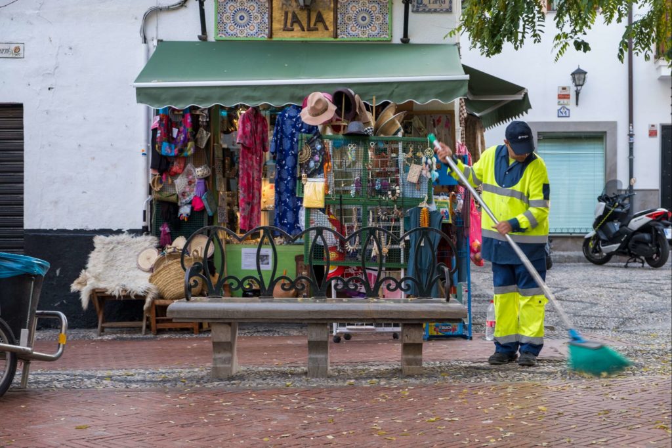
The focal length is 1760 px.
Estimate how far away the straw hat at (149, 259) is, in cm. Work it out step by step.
Edges: (148, 248), (148, 272)
True size ~ 26.2 cm
Size in the image = 272 - 248 = 24 px
Depth = focal length * true size / size in the image = 1760 * 26.2 / 24 = 1921.3 cm
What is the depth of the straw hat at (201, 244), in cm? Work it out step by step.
Edges: (188, 247), (214, 247)
True size ~ 28.7 cm
Size in the image = 214 - 188 = 26 px
Depth = focal length * true size / size in the image = 1760 * 28.7 / 26 = 1942.8 cm
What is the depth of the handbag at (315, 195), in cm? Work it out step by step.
Edges: (314, 178), (314, 208)
True size ~ 30.5 cm
Size in the image = 208 - 178 = 30 px
Depth = focal length * true size / size in the image = 1760 * 30.5 / 30 = 1789.3 cm
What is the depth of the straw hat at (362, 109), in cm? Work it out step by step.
Edges: (355, 97), (374, 126)
True size ~ 35.0 cm
Size in the image = sqrt((374 - 355)**2 + (126 - 97)**2) = 35 px
Depth = focal length * true size / size in the image = 1760 * 35.0 / 35 = 1760.0 cm
